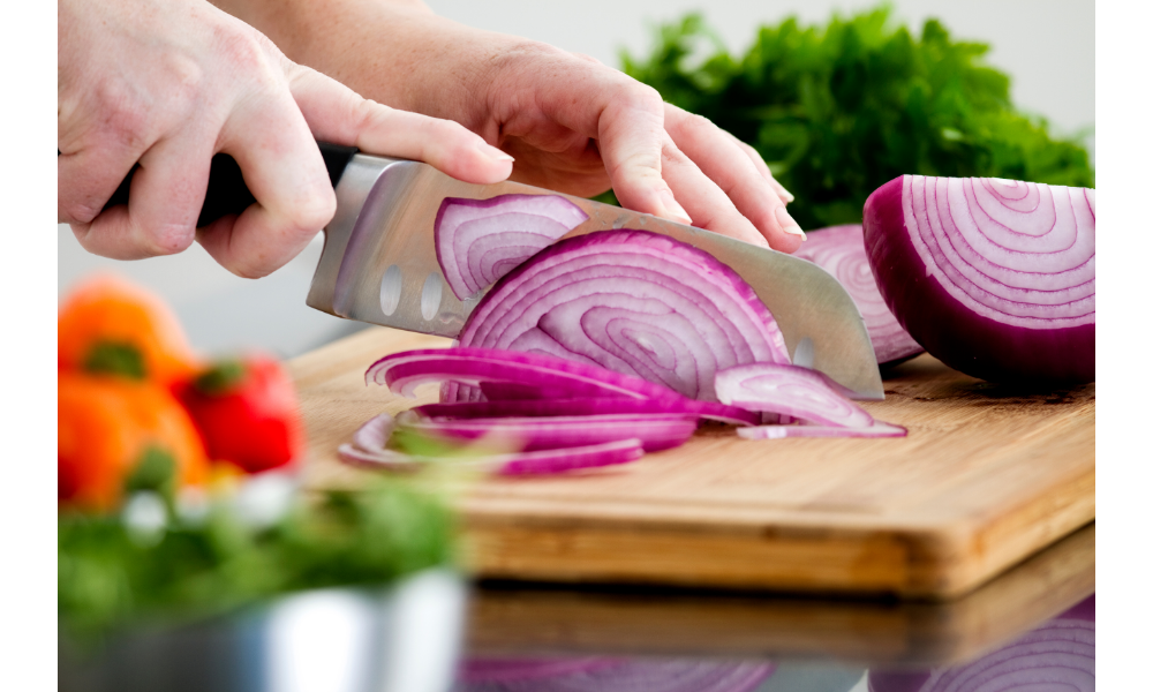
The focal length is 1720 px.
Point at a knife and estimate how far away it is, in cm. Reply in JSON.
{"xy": [417, 287], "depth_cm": 57.6}
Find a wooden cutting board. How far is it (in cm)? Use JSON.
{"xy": [763, 489], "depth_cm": 46.2}
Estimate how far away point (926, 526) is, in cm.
42.3
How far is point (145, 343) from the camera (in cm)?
32.3
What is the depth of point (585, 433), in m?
0.491
